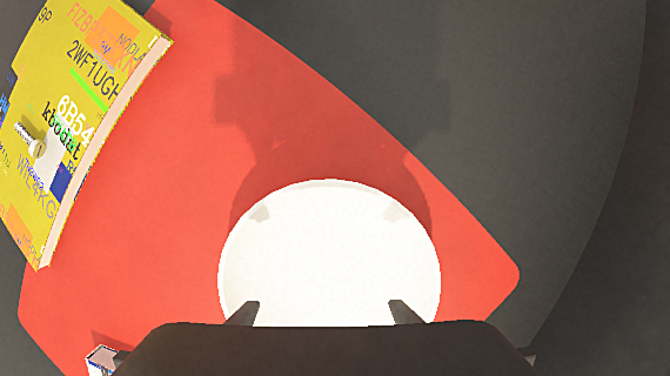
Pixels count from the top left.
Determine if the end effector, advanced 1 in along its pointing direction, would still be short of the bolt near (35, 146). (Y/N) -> Y
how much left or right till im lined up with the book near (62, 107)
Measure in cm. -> Left: 20 cm
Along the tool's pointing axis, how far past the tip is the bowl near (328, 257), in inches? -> 2 in
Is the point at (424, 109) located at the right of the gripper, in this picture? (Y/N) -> Y
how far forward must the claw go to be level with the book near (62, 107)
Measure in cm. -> 5 cm
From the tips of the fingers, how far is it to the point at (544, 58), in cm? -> 22 cm
